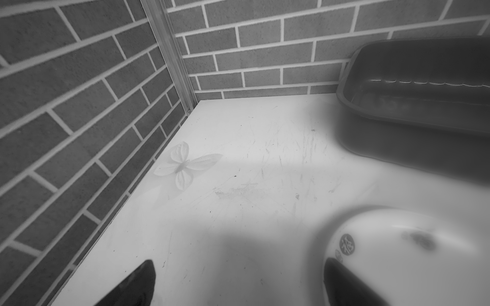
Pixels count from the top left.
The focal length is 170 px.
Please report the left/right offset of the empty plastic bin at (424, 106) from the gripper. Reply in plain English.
The lateral offset of the empty plastic bin at (424, 106) from the gripper fingertips is 294 millimeters right.
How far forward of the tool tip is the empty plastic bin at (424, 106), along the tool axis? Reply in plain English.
Counting only the direction the gripper points, the empty plastic bin at (424, 106) is ahead of the jaw tips by 219 millimeters.
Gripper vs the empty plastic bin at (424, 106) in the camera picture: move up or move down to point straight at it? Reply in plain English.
Going by the hand-eye camera, the hand must shift toward the empty plastic bin at (424, 106) up.
